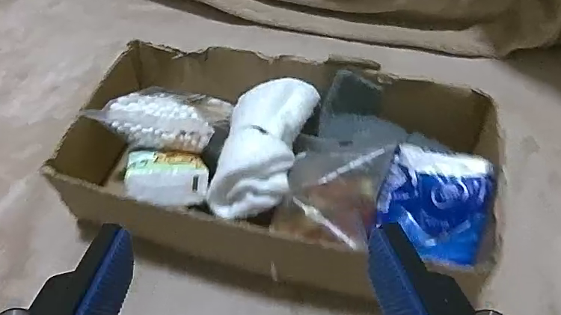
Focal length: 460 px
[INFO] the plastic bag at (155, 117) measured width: 40 millimetres.
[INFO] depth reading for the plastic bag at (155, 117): 279 millimetres.
